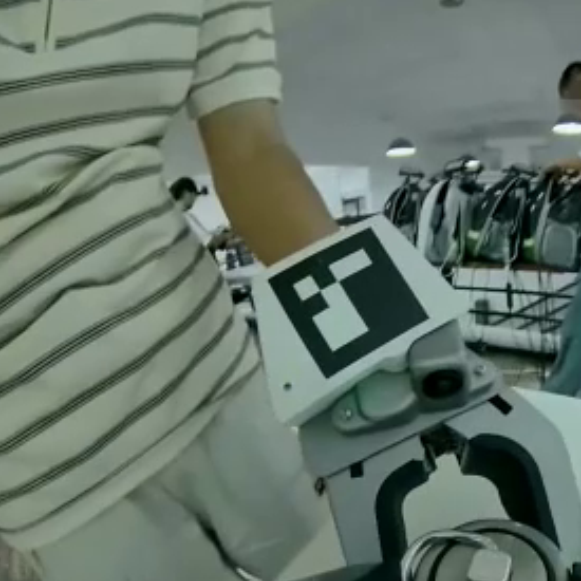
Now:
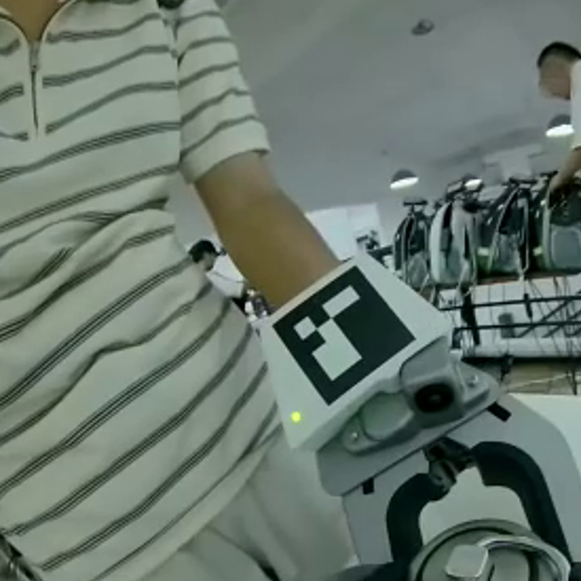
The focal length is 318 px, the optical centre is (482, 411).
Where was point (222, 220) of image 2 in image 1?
[221, 165]
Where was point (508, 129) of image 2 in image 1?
[514, 117]
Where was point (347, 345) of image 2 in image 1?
[353, 314]
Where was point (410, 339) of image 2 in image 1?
[423, 317]
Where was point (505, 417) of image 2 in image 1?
[507, 410]
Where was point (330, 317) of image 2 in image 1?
[336, 281]
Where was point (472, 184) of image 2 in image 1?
[472, 165]
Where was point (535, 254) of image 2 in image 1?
[525, 245]
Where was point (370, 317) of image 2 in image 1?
[382, 288]
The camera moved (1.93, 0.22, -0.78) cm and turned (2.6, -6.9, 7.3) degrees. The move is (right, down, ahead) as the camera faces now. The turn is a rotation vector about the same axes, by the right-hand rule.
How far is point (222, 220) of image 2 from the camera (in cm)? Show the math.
In image 1: (221, 165)
Lens distortion: too large to triangulate
Depth ~ 23.1 cm
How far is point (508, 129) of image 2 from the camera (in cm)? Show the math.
In image 1: (514, 117)
Lens distortion: too large to triangulate
Depth ~ 331.5 cm
